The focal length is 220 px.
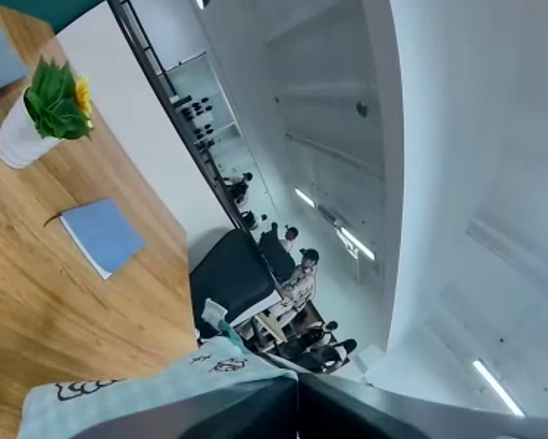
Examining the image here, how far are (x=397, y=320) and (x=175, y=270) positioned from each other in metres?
3.353

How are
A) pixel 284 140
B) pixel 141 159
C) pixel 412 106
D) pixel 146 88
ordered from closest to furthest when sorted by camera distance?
pixel 146 88 < pixel 141 159 < pixel 412 106 < pixel 284 140

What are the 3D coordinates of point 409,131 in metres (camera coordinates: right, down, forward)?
(0.861, -0.614, 1.292)

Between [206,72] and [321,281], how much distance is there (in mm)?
5759

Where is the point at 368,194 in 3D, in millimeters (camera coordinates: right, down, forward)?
(1670, -490, 3803)

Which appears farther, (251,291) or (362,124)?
(362,124)

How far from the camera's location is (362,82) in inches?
111.42

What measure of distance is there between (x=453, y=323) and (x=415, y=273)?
1.949 metres

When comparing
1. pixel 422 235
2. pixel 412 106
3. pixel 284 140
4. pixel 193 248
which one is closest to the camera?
pixel 193 248

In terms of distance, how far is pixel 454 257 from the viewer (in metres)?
2.495

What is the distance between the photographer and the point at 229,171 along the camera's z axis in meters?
5.601

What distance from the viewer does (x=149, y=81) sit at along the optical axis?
703 millimetres

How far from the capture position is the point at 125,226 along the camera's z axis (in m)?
0.525

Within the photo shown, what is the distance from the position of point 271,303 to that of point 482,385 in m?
4.415

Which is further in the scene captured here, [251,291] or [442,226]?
[442,226]

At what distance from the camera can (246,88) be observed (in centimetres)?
501.6

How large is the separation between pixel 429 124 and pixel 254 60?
4692 mm

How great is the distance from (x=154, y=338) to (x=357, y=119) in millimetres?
3733

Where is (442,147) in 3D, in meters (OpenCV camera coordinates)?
(1.310, -0.632, 1.479)

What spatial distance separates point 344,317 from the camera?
14.125 ft

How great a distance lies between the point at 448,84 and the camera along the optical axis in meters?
1.207

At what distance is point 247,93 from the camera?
5.078 metres

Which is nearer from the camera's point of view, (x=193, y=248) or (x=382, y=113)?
(x=193, y=248)
